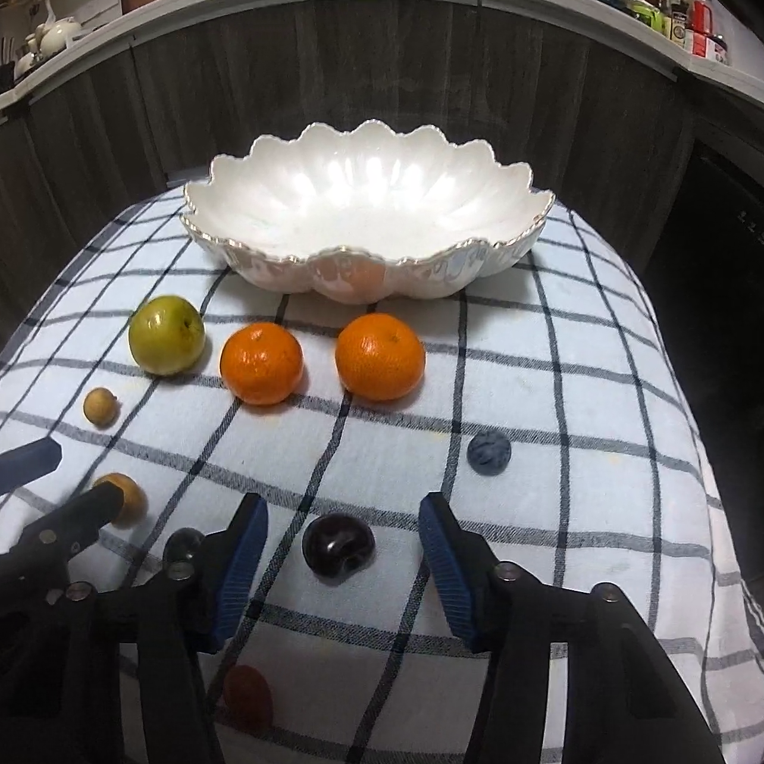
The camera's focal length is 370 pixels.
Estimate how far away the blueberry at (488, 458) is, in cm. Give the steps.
Real size ≈ 2.2 cm
Edges: (488, 429), (488, 476)
Size in the image = 476 - 429 = 47 px
Depth = focal length · real size / size in the image = 370 · 2.2 / 47 = 17.3 cm
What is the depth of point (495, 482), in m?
0.16
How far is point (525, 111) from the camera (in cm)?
38.7
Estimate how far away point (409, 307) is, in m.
0.24
